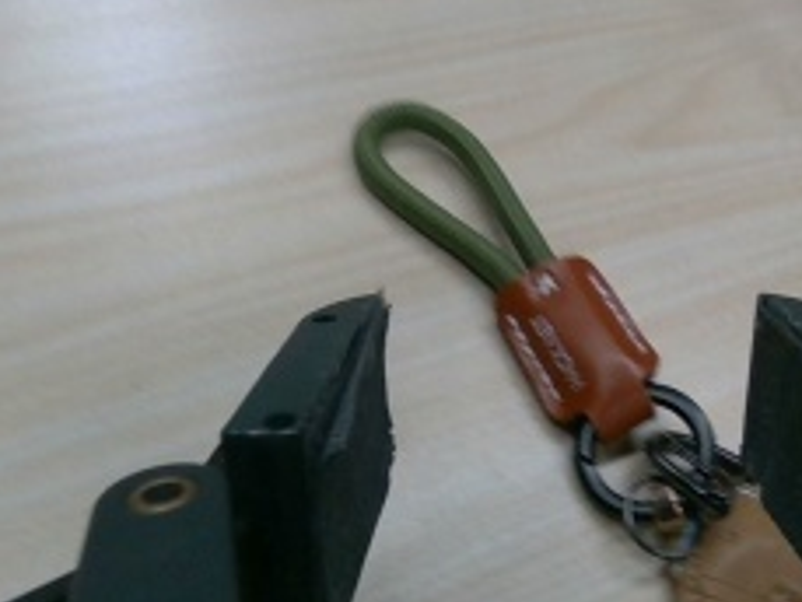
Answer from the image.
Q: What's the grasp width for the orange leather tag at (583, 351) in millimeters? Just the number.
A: 24
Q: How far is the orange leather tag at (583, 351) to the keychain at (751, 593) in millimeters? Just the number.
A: 54
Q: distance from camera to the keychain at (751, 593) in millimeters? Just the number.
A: 137
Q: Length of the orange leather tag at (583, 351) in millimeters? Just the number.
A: 39
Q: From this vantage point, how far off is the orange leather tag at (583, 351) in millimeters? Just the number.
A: 154
